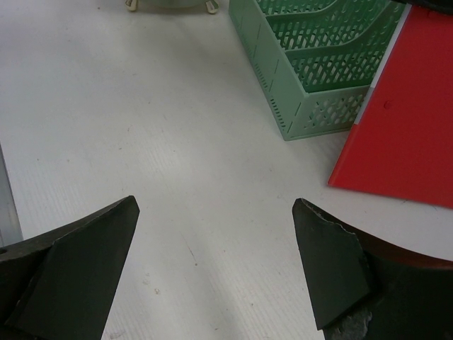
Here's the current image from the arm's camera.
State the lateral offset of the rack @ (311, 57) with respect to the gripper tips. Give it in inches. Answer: Right 4.9 inches
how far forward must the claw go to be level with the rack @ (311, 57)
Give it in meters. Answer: 0.293 meters
